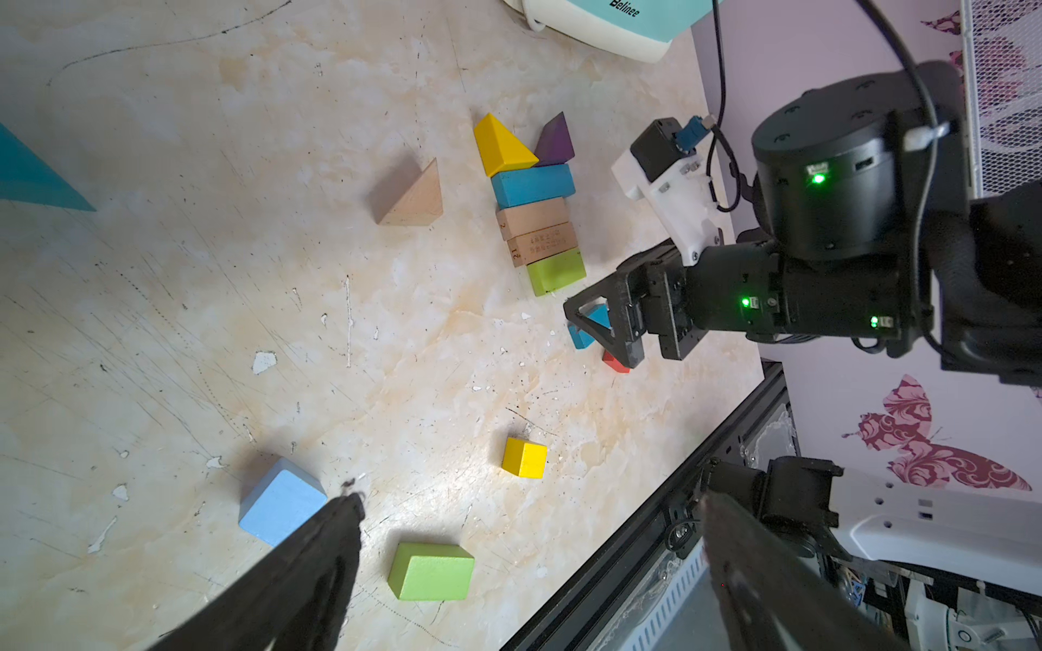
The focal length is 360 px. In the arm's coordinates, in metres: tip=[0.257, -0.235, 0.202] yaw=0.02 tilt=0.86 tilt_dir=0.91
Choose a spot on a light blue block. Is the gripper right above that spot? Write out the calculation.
Light blue block: at (283, 502)
Where the gripper would land: (358, 431)
Gap right in the picture ≈ -0.042 m
Gap up in the picture ≈ -0.028 m
Picture right, in the arm's axes = (cos(yaw), sin(yaw)) = (cos(0.02), sin(0.02)) = (1.000, 0.020)
Picture up, in the arm's axes = (-sin(yaw), cos(yaw)) = (-0.020, 1.000)
Move = gap right × picture right + gap up × picture up = -0.042 × (1.000, 0.020) + (-0.028) × (-0.020, 1.000) = (-0.041, -0.029) m
Goal = tip + move = (0.257, -0.235) + (-0.041, -0.029) = (0.216, -0.264) m
Distance to move = √((-0.041)² + (-0.029)²) = 0.050 m
Lined up (within 0.02 m)? 0.050 ≥ 0.02, so no
